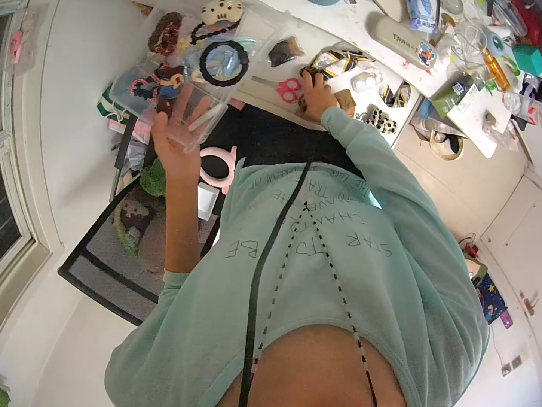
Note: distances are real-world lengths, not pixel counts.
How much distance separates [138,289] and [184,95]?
635mm

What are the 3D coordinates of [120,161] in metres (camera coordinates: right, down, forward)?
(-0.526, -0.149, 0.669)

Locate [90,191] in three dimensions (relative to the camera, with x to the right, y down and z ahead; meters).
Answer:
(-0.951, -0.063, 0.935)

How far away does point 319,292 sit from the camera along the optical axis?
0.629ft

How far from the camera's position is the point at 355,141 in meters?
0.36

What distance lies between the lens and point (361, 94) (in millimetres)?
486

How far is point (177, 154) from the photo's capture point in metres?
0.27

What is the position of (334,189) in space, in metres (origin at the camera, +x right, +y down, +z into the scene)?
(0.106, -0.024, 0.372)

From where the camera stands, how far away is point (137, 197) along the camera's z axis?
1228mm

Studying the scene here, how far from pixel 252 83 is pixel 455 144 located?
3.025 ft

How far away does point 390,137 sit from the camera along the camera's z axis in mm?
514

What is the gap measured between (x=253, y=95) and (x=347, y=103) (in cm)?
22.7

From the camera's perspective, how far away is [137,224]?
4.070 ft

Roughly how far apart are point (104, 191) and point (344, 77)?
119.1 cm

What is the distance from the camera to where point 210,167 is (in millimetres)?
837

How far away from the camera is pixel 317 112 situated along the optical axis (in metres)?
0.44
